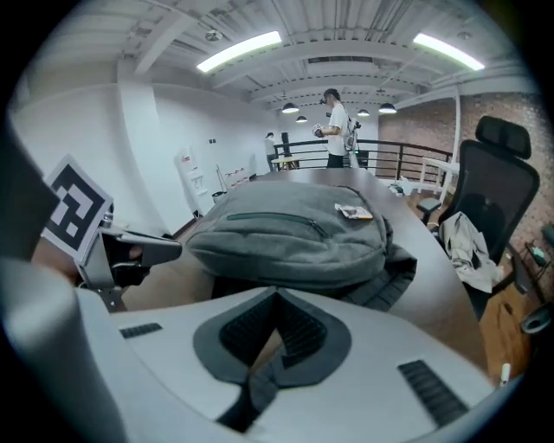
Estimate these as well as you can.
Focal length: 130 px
Query: what depth is the point at (176, 166) at
(Unit: inches) Round it.
Result: about 70 in
Query: Quick one: depth of the point at (155, 231), in inches? Round it.
Result: about 65 in
Query: Is the zipper at (268, 215) at a shallower depth than the point at (255, 167)? Yes or no?
Result: yes
Query: between the point at (329, 288) and the small tag at (352, 211) which is further from camera
Result: the small tag at (352, 211)
Query: If you stretched a string from the zipper at (268, 215) straight to the small tag at (352, 211), how long would it be, in inches? Round it.
Result: about 7 in
